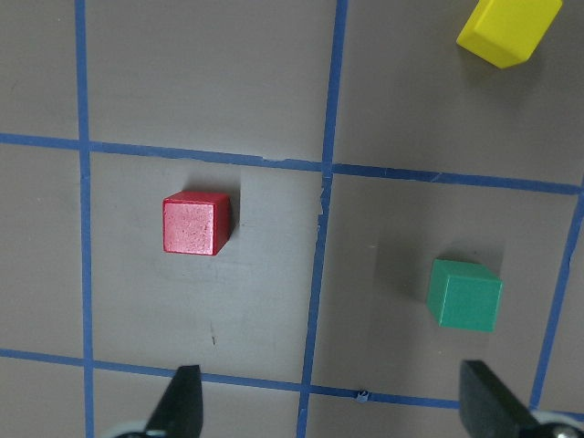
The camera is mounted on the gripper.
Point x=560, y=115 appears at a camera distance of 38.1 centimetres.
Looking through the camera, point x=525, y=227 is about 40.4 centimetres away.
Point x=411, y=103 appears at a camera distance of 38.7 centimetres.
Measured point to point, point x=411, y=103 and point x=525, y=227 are 16.2 centimetres apart.
